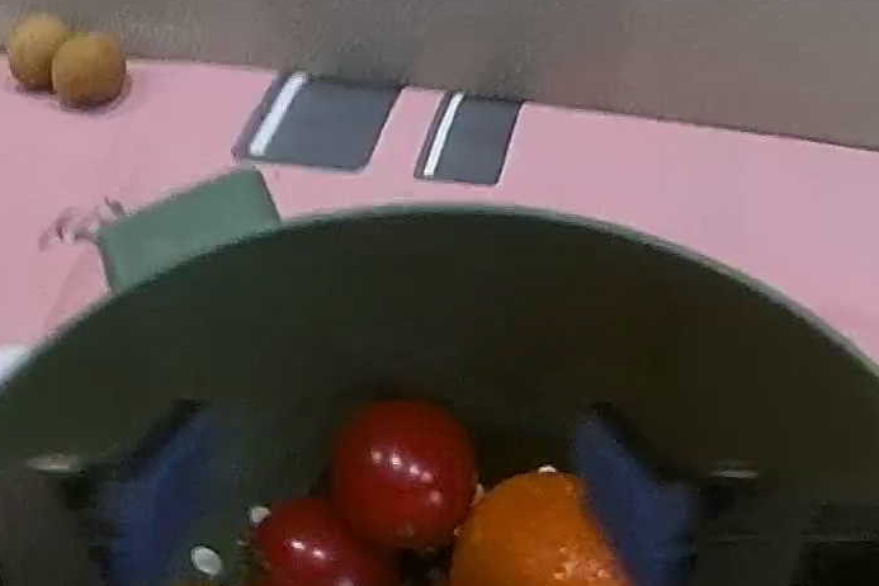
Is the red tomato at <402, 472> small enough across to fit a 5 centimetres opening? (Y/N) Y
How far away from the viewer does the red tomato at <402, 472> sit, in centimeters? 17.6
